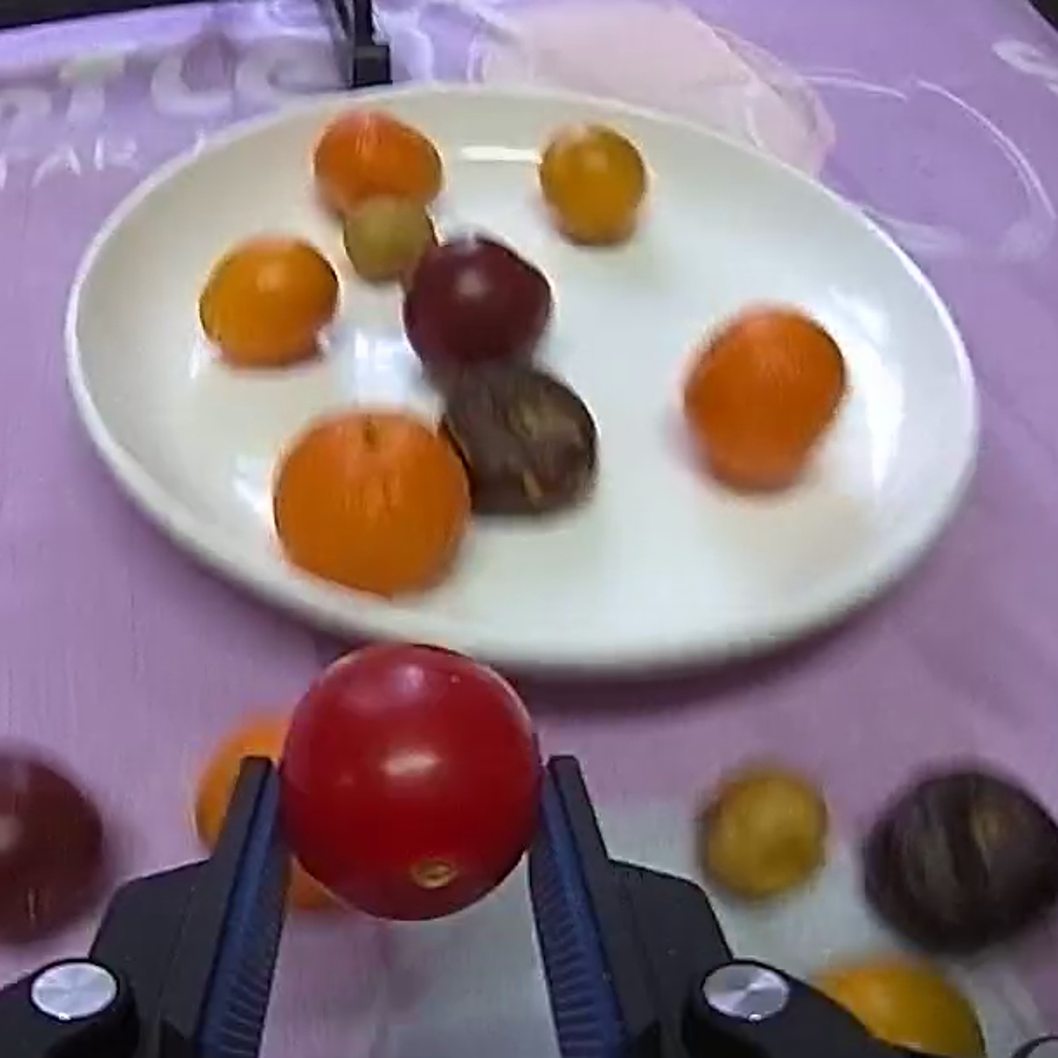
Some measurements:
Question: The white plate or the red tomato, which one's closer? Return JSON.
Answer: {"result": "red tomato"}

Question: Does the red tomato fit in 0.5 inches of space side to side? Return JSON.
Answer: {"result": false}

